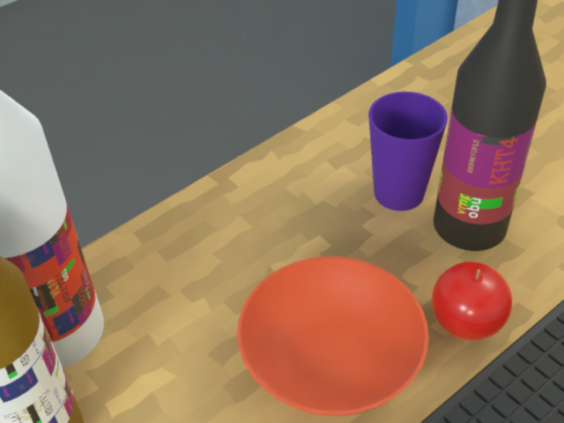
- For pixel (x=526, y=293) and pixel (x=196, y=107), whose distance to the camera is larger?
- pixel (x=196, y=107)
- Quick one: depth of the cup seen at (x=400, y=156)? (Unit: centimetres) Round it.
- about 76 centimeters
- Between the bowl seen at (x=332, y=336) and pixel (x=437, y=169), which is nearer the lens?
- the bowl seen at (x=332, y=336)
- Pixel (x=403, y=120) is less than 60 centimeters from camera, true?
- no
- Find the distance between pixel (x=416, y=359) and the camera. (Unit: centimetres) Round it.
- about 66 centimeters
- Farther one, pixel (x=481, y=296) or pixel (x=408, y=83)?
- pixel (x=408, y=83)
